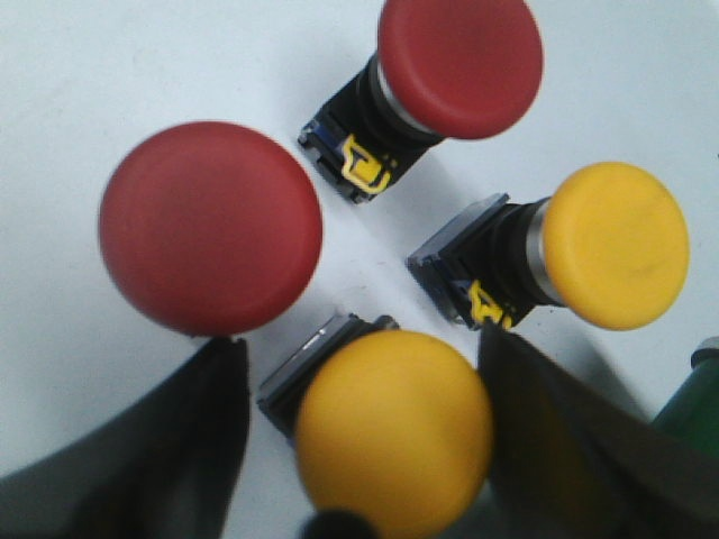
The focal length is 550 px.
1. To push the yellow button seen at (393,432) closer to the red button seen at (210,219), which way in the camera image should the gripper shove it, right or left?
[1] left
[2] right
1
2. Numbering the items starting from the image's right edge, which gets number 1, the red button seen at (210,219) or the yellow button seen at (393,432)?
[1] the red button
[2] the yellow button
2
